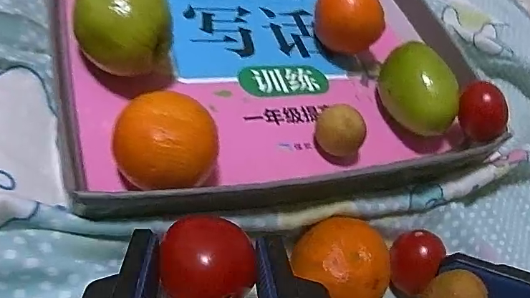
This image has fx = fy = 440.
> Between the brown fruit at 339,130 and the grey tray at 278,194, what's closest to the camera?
I'd say the grey tray.
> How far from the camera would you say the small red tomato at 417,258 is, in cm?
I'd estimate 17.0 cm.
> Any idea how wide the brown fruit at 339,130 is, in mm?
roughly 22 mm
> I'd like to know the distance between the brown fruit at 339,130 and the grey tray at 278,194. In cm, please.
~5.1 cm
